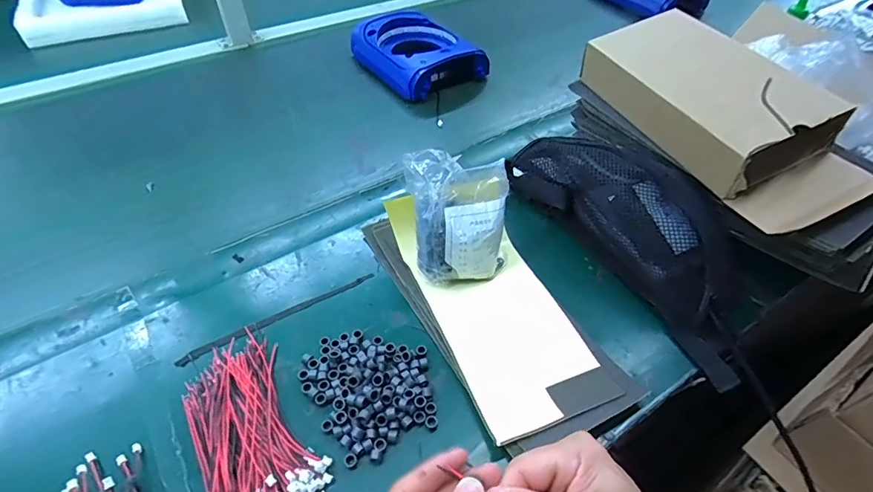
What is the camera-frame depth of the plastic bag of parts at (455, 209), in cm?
46.0
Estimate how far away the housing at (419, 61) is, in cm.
83.0
